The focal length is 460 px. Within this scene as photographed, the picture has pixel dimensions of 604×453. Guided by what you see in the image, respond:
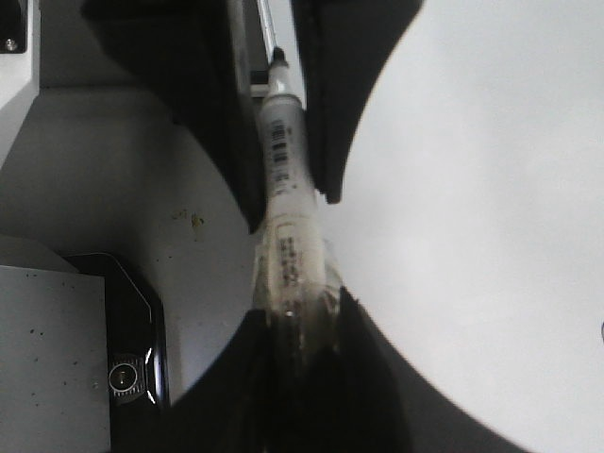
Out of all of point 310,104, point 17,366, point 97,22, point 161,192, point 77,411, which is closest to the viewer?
point 97,22

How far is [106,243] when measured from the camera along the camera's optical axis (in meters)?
1.077

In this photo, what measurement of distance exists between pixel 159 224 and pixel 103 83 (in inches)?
16.33

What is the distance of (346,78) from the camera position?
10.5 cm

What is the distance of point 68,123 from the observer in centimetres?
116.1

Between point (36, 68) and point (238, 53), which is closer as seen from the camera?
point (238, 53)

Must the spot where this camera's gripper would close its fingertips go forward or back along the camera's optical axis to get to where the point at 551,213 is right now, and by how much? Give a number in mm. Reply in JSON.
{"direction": "forward", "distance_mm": 202}

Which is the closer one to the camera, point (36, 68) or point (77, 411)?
point (36, 68)

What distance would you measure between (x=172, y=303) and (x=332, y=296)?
99.9 cm

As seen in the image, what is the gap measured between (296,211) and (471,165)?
0.265 m

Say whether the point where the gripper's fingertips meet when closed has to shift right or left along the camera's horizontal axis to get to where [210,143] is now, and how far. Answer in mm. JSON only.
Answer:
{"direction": "left", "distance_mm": 25}

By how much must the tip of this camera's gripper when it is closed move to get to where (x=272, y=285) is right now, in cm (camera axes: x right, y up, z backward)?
(-1.0, 1.4, -0.5)

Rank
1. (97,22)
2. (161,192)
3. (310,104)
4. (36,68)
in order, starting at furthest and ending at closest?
1. (161,192)
2. (36,68)
3. (310,104)
4. (97,22)

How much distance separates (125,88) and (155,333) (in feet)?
2.137

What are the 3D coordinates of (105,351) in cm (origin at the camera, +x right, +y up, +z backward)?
(-34.7, -24.3, -83.8)

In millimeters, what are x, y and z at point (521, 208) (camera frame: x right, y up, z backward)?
(158, 5, -332)

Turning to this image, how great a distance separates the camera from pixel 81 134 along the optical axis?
1158 millimetres

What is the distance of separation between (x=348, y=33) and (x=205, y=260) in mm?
1049

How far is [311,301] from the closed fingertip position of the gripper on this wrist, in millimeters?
10

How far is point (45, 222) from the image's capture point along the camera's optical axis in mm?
1061

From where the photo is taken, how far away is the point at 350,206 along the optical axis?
0.432 metres

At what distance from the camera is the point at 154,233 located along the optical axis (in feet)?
3.635

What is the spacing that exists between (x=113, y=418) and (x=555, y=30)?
0.873 meters

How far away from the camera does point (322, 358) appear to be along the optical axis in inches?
3.61

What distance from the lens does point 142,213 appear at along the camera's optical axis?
1.119 m

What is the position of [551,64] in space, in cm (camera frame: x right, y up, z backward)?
(17.7, 10.6, -32.9)
